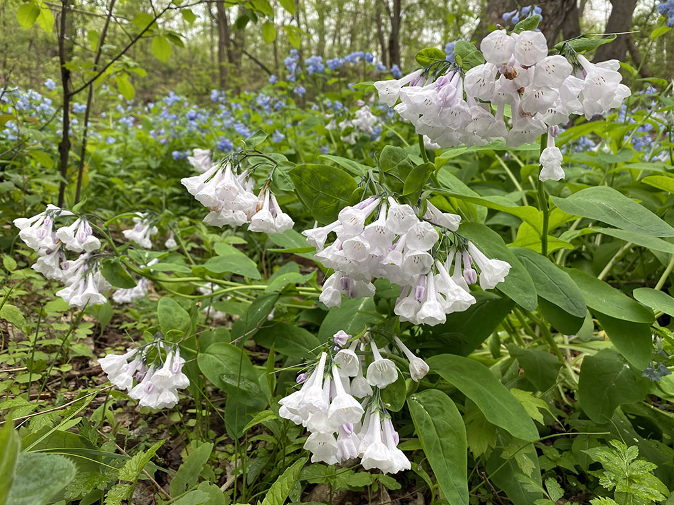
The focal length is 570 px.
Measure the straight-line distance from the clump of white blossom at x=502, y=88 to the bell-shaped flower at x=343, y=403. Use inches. 5.0
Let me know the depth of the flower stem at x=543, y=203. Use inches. 11.1
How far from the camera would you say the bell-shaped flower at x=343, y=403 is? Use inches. 8.1
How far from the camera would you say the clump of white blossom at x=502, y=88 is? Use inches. 8.1
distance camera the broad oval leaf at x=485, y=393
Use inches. 10.0
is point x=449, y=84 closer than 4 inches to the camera no
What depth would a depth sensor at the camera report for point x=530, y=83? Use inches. 8.0
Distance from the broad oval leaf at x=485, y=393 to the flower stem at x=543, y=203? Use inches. 3.8
